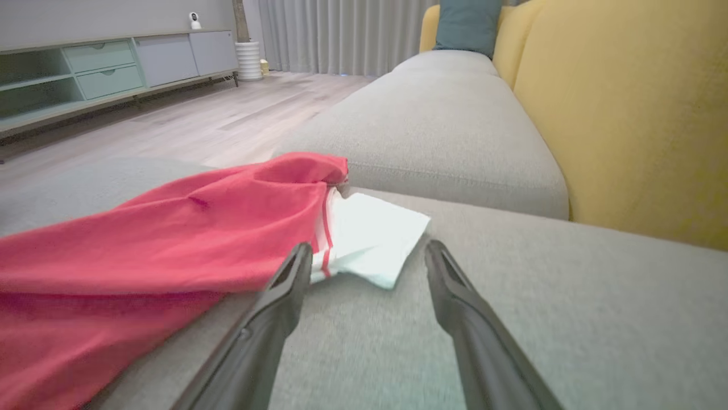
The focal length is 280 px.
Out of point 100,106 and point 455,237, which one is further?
point 100,106

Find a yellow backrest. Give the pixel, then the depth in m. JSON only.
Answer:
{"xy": [626, 114], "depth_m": 0.369}

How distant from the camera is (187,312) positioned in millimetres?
164

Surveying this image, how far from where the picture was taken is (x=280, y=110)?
203.3 centimetres

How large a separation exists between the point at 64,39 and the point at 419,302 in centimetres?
277.6

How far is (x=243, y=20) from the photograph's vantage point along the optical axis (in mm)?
2838

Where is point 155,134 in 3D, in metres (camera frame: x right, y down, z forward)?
(-1.242, -0.558, 1.639)

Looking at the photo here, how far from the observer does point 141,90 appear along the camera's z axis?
1899 mm

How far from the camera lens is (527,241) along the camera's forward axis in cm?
24.6

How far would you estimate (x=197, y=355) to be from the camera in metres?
0.154

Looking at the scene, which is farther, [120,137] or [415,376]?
[120,137]

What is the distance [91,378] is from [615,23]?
0.754 metres

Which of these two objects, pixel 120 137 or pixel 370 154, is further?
pixel 120 137

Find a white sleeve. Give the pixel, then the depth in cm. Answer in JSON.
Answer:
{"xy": [369, 240], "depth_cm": 21.7}

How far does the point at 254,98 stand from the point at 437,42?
1.546 m

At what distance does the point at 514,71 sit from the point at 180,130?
1.848 m

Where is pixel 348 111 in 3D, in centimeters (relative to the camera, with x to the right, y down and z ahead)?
(-3.5, -26.5, 64.1)

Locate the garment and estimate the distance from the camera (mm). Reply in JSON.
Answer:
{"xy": [187, 240], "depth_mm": 192}

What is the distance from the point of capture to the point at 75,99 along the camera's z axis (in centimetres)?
160.1

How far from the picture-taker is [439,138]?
1.669 feet
